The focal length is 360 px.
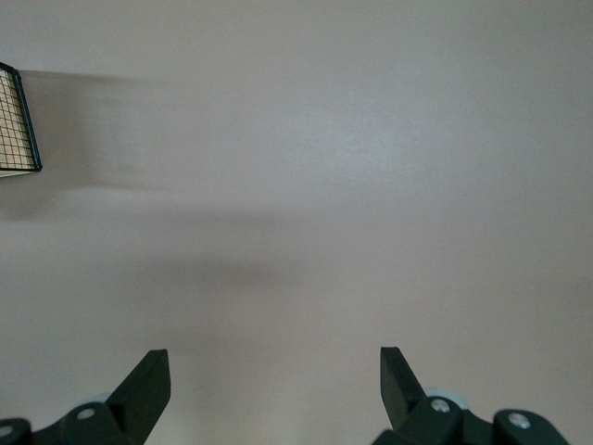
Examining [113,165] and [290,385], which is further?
[290,385]

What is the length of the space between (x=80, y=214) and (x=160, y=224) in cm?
13.3

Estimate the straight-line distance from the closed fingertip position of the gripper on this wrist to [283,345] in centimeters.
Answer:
46.6

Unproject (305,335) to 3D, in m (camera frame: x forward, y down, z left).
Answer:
(0.603, 0.187, -0.011)

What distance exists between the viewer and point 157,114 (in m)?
0.556

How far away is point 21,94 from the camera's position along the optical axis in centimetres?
54.9

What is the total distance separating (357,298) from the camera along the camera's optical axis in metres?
0.594

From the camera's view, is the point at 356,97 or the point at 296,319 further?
the point at 296,319

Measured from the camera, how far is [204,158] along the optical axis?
1.852 feet

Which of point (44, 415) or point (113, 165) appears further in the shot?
point (44, 415)

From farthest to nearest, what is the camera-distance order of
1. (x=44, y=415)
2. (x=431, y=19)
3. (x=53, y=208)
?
(x=44, y=415)
(x=53, y=208)
(x=431, y=19)

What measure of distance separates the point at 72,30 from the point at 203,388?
2.008 feet

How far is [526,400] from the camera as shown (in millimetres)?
618

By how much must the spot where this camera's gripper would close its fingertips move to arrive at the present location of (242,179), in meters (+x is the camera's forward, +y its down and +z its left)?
(0.405, -0.130, 0.079)

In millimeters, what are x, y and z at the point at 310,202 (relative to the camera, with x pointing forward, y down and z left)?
(573, -34, -19)

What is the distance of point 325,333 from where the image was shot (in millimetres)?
603

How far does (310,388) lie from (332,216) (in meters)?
0.301

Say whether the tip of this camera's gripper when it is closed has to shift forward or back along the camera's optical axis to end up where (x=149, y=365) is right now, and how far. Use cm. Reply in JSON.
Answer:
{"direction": "back", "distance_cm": 3.1}

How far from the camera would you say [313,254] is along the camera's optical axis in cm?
58.4

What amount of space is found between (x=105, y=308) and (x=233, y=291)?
0.221 metres

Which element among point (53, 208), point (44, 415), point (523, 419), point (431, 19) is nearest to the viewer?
point (523, 419)

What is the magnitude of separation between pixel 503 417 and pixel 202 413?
63.7 centimetres

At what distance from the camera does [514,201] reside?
57.1 centimetres

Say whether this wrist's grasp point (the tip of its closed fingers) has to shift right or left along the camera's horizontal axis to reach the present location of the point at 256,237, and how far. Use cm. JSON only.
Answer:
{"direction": "left", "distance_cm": 5.8}

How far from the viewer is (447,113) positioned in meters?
0.553

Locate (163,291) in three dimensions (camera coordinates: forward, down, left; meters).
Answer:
(0.594, 0.112, 0.225)

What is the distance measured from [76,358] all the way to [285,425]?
1.249 ft
